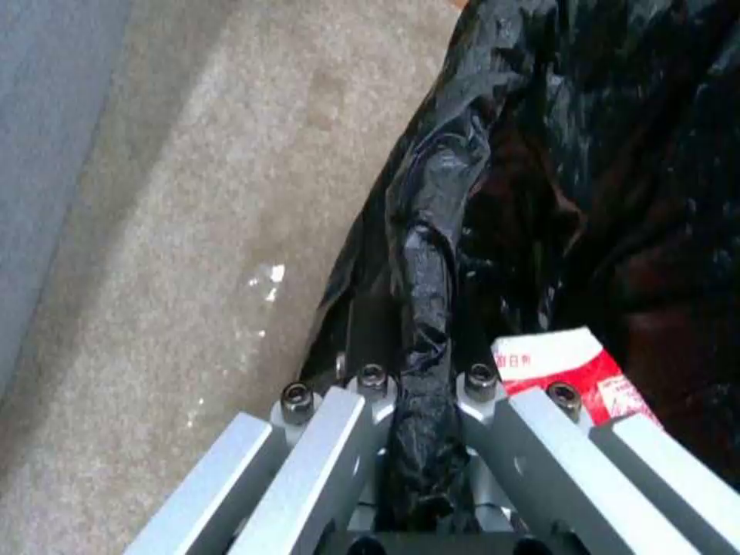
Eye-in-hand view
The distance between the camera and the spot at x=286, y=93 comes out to nineteen inches.
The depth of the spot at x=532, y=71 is six inches.
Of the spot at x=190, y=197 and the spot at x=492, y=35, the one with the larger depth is the spot at x=190, y=197.
